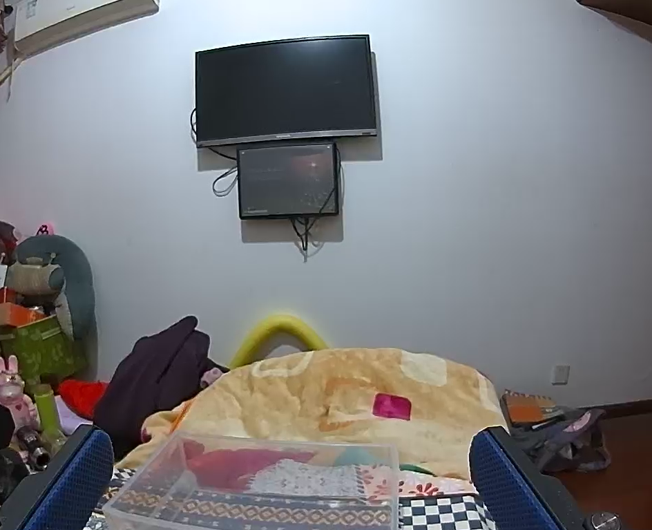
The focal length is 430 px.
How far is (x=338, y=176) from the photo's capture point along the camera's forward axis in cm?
164.5

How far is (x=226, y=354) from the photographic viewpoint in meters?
1.809

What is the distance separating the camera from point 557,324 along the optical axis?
5.614 ft

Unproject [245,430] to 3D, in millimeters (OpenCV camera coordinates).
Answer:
(-171, 355, 859)

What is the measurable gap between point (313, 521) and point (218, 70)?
169.4 centimetres

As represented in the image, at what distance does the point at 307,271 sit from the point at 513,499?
65.86 inches

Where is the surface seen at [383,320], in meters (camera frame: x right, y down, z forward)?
(0.240, 0.228, 1.754)

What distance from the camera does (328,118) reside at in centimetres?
161.7

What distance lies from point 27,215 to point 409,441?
6.802 feet

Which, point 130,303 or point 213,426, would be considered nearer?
point 213,426

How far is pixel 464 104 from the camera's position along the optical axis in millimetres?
1640

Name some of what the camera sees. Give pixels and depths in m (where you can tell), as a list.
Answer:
- orange blanket (350, 394): 0.916 m
- clear plastic box (257, 519)

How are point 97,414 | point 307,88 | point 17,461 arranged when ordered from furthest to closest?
point 307,88
point 97,414
point 17,461

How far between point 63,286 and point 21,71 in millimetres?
1286

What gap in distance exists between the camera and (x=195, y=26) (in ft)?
5.467

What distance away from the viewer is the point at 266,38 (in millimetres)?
1659

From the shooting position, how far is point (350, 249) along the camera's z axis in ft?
5.685

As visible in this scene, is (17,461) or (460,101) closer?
(17,461)
